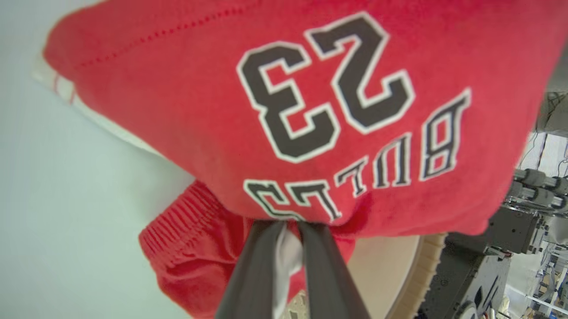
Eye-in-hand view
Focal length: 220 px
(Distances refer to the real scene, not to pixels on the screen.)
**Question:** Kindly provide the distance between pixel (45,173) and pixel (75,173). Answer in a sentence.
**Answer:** I'd say 12 mm.

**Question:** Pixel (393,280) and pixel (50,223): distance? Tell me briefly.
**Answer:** Looks like 170 mm.

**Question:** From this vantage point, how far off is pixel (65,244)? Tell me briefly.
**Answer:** Approximately 99 mm.

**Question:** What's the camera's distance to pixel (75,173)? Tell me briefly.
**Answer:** Approximately 96 mm.

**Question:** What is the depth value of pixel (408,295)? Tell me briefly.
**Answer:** 106 mm, roughly.

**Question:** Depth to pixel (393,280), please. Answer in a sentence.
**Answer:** Its depth is about 111 mm.

